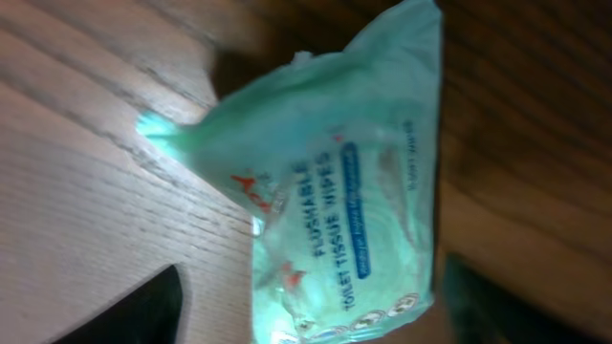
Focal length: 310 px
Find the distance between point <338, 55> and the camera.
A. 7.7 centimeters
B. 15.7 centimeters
A
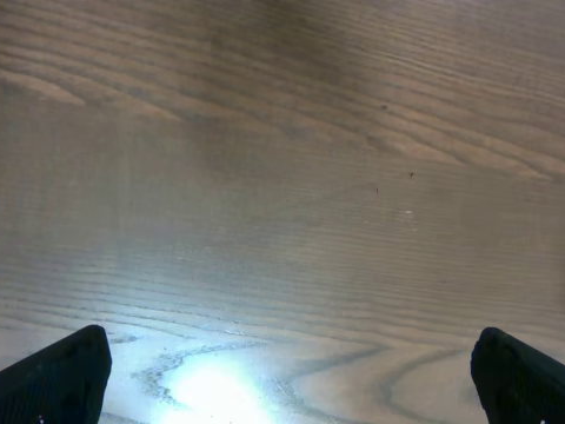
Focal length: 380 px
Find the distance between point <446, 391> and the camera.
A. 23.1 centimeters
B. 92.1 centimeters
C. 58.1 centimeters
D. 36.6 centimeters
D
